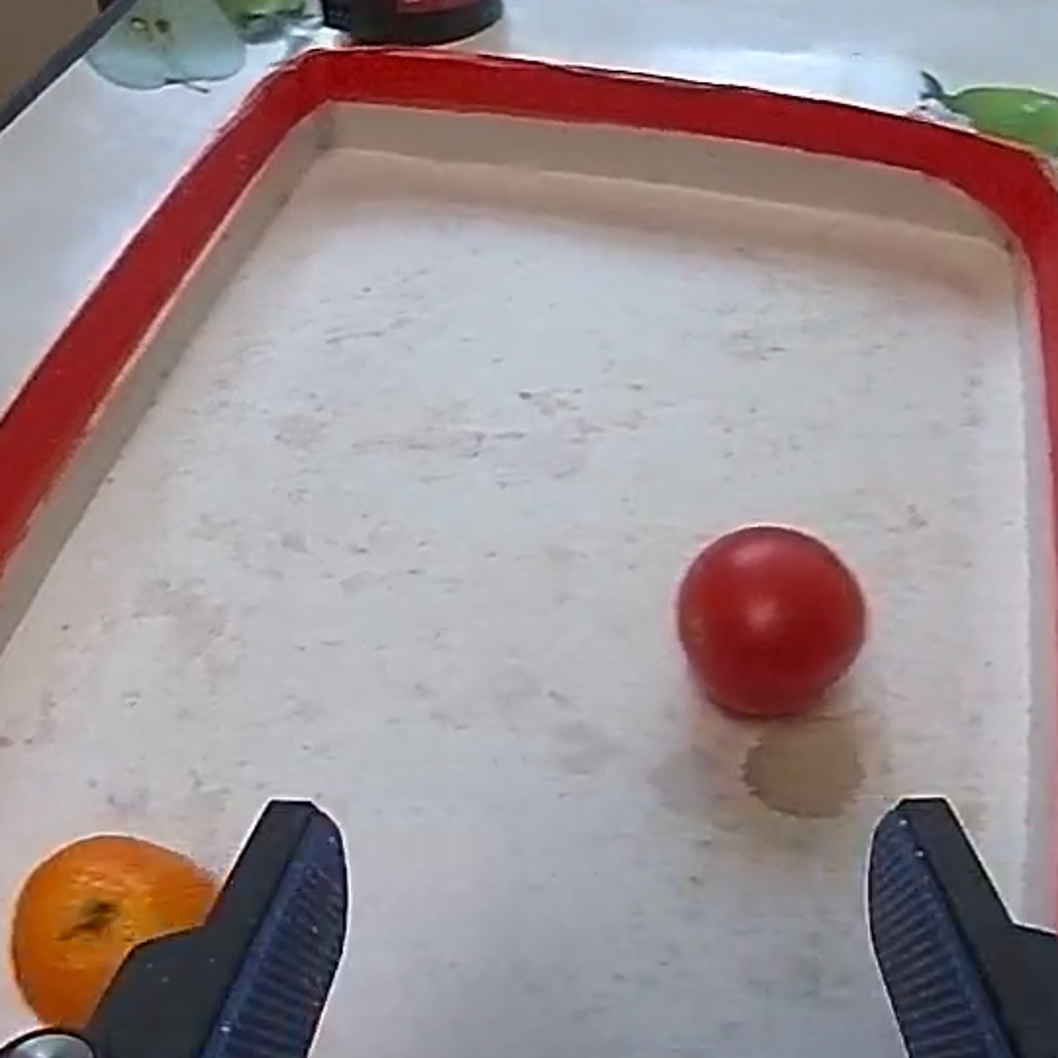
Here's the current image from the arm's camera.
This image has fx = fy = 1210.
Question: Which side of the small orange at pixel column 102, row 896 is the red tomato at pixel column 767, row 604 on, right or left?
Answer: right

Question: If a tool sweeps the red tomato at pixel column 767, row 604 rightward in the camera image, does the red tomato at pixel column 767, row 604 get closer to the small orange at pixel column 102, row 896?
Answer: no

